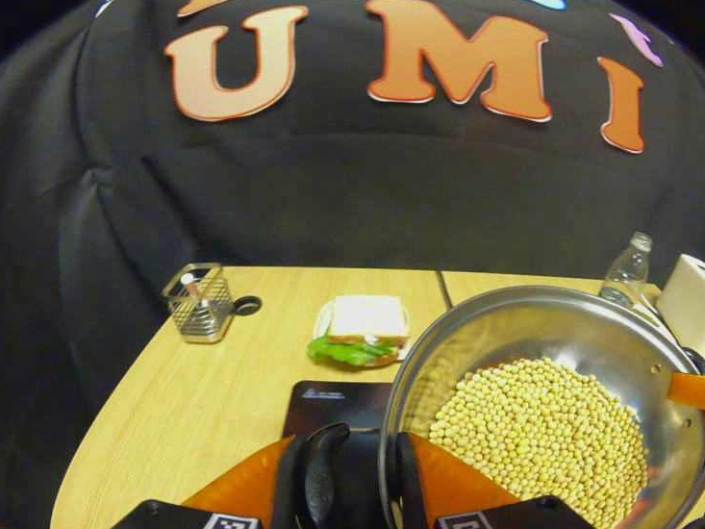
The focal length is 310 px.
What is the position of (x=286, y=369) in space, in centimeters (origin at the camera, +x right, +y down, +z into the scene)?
(-9.2, 16.4, 39.4)

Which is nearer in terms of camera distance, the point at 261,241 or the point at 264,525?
the point at 264,525

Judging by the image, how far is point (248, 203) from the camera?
663 millimetres

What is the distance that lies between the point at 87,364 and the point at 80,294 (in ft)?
0.62

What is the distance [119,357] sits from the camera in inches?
23.32

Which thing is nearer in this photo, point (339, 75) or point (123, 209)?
point (339, 75)

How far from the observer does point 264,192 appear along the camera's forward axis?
2.111 feet

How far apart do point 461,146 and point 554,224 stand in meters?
0.29

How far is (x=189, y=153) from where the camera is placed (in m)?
0.61

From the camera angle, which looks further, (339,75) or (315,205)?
(315,205)

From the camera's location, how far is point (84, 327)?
50.0 cm

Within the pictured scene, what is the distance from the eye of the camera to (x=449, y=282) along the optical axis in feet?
1.99

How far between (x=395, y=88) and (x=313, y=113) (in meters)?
0.17

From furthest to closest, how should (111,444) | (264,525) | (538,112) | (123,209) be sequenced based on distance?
(123,209)
(538,112)
(111,444)
(264,525)

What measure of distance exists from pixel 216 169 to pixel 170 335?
1.382 ft

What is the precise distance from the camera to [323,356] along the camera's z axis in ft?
1.36

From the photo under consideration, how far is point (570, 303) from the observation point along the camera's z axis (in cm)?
21.1

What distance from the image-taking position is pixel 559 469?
0.405ft

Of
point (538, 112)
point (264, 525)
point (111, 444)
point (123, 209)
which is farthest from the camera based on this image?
point (123, 209)

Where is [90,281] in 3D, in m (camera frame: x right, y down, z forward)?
(-0.622, 0.020, 0.538)

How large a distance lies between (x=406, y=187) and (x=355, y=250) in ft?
0.65

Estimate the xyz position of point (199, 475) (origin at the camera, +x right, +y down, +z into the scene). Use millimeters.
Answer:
(-165, 251, 224)
